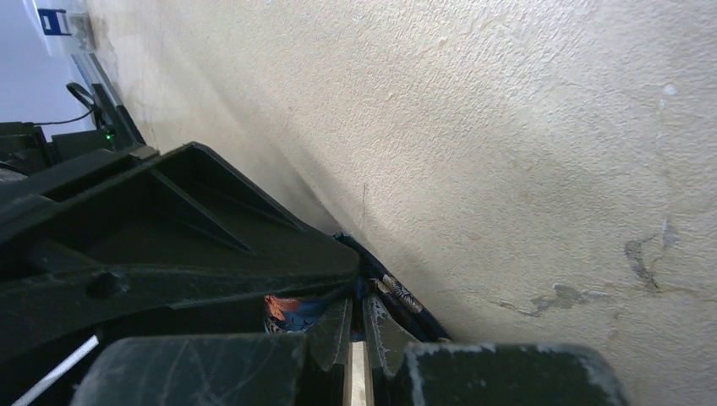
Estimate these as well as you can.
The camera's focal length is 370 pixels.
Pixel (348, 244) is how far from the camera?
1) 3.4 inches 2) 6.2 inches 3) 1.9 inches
2
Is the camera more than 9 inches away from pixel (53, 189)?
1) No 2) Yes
1
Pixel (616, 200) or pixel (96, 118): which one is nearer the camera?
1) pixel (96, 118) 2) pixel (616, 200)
2
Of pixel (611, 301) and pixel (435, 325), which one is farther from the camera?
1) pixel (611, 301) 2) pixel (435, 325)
2
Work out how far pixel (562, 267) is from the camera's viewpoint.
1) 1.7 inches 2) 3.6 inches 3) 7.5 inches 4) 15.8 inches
2
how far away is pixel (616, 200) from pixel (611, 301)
1.0 inches
